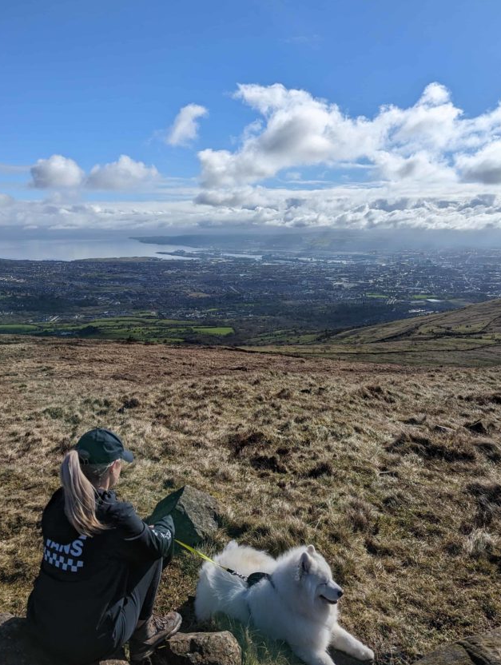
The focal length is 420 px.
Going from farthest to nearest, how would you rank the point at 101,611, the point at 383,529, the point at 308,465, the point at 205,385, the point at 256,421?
the point at 205,385, the point at 256,421, the point at 308,465, the point at 383,529, the point at 101,611

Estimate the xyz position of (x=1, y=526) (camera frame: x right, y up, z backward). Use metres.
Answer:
(-4.42, -3.47, -7.68)

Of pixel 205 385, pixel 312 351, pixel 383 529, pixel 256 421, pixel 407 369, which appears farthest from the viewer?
pixel 312 351

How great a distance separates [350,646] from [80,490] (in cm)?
374

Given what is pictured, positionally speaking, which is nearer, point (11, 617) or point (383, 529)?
point (11, 617)

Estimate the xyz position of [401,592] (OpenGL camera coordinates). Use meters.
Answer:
(2.14, -3.69, -5.96)

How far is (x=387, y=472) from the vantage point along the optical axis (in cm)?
1005

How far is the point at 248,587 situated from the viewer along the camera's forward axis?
551 cm

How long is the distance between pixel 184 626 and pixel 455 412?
531 inches

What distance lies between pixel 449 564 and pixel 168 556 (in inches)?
174

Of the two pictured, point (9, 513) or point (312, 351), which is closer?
point (9, 513)

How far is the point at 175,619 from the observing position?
192 inches

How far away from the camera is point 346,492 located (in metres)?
9.06

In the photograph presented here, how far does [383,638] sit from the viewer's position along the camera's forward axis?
5273mm

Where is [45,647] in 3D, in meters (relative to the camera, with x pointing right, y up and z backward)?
(-1.79, -2.76, -3.79)

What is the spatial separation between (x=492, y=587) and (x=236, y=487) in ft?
16.8

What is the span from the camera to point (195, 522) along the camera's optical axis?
7.26 m

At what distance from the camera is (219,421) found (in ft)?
47.8

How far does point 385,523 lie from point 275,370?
1856 cm

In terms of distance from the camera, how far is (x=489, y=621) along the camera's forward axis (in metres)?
5.36

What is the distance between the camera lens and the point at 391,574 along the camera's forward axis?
20.8 feet

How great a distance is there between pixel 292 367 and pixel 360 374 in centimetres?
480

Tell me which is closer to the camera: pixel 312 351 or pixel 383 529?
pixel 383 529
